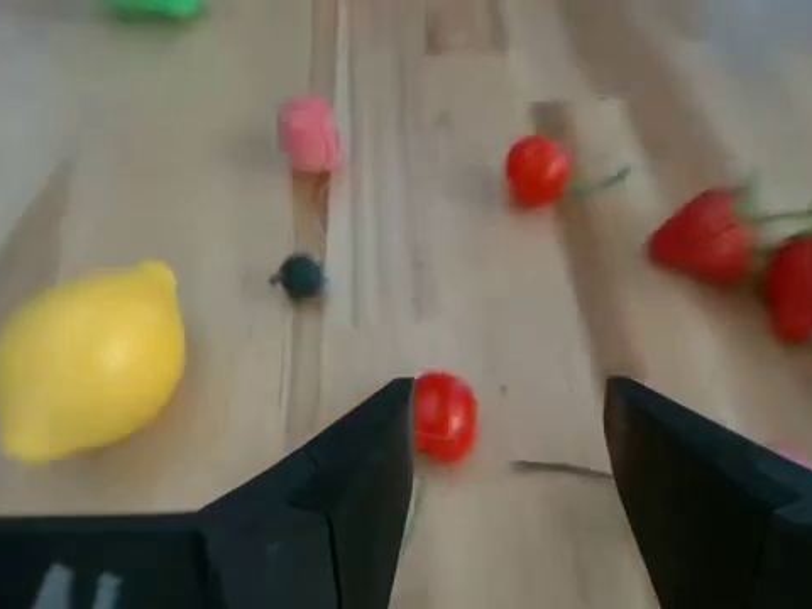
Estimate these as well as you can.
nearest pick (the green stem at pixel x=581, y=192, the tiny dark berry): The tiny dark berry
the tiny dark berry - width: 1.6 cm
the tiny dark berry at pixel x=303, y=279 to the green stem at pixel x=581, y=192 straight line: 11.5 cm
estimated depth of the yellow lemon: 13.7 cm
